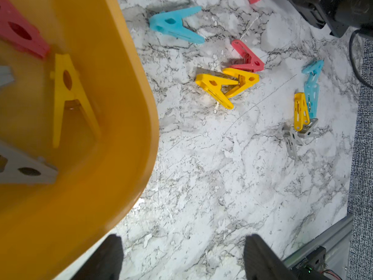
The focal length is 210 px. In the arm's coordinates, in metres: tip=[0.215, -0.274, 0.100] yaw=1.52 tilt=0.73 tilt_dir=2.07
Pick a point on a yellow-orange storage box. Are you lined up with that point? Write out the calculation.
Yellow-orange storage box: at (134, 100)
Going straight down, the gripper lands at: (113, 184)
Gap right in the image: about -0.005 m (measured in the arm's xy plane; from this camera angle, the point appears right of the landing spot)
Gap up in the image: about 0.062 m
Image right, in the arm's axes = (cos(yaw), sin(yaw)) = (cos(1.52), sin(1.52)) = (0.051, 0.999)
Image up, in the arm's axes = (-sin(yaw), cos(yaw)) = (-0.999, 0.051)
Move = gap right * image right + gap up * image up = -0.005 * (0.051, 0.999) + 0.062 * (-0.999, 0.051) = (-0.062, -0.002) m
Goal = tip + move = (0.215, -0.274) + (-0.062, -0.002) = (0.153, -0.276) m
Length of the move = sqrt((-0.062)^2 + (-0.002)^2) = 0.062 m
Lined up (within 0.02 m)? 0.062 >= 0.02, so no
